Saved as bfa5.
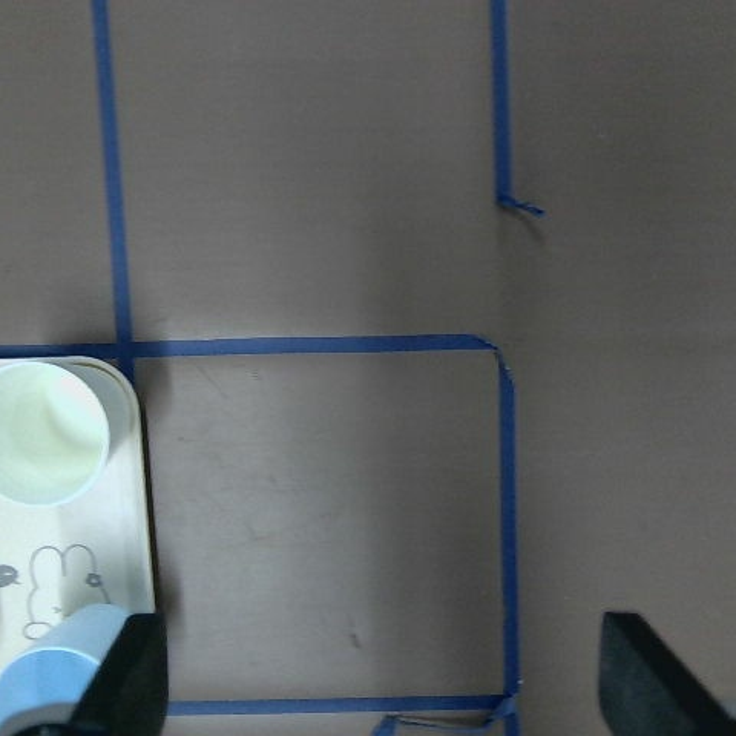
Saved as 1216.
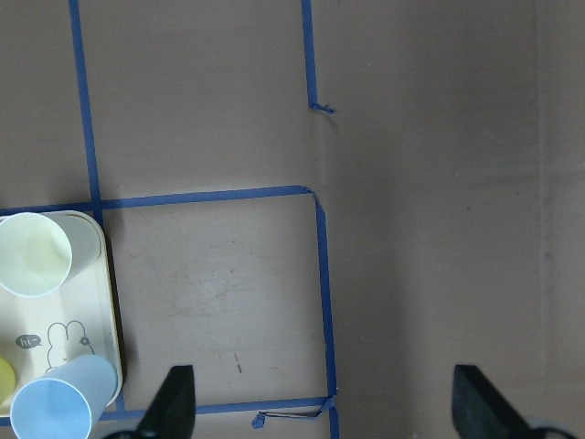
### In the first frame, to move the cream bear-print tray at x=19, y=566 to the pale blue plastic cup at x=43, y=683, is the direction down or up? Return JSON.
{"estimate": "down"}

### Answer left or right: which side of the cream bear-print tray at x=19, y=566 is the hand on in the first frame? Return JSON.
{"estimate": "right"}

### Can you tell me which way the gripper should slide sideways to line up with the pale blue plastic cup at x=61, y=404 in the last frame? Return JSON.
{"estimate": "left"}

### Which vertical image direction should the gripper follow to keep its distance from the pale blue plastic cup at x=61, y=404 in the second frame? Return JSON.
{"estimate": "up"}

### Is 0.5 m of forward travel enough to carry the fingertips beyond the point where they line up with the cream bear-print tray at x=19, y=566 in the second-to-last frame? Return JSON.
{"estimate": true}

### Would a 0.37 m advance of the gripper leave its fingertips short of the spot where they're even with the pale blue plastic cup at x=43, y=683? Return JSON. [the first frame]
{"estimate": false}

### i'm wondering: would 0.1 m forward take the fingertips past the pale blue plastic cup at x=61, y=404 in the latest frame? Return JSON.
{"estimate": false}

